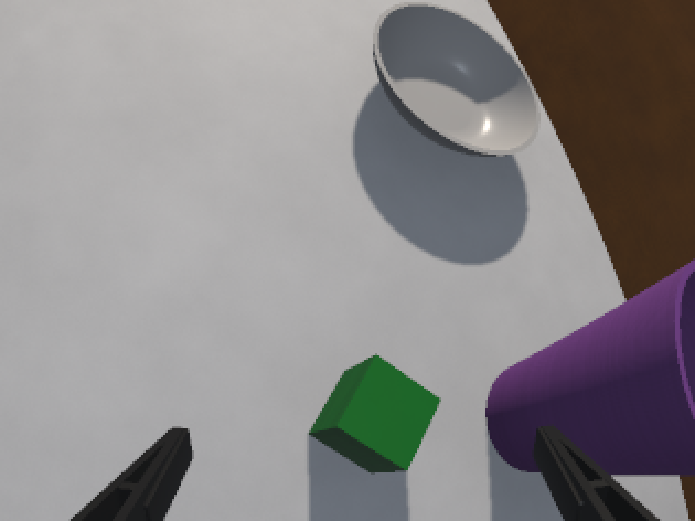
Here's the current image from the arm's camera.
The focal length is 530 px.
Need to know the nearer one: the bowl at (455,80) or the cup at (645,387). The cup.
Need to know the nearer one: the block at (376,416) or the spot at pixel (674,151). The block at (376,416).
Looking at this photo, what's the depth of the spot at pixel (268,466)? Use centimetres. 19.0 centimetres.
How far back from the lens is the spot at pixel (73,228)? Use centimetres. 19.5 centimetres.
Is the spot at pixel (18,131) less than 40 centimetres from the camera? Yes.
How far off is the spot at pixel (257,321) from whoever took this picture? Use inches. 8.3 inches.
